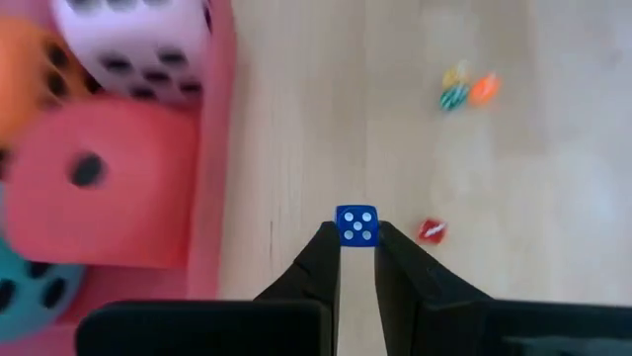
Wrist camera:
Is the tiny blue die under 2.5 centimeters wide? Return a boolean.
True
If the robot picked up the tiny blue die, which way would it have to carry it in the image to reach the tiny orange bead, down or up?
Up.
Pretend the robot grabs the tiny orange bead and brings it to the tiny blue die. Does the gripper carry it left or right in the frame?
Left.
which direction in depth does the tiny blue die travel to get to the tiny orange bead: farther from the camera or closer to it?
Farther.
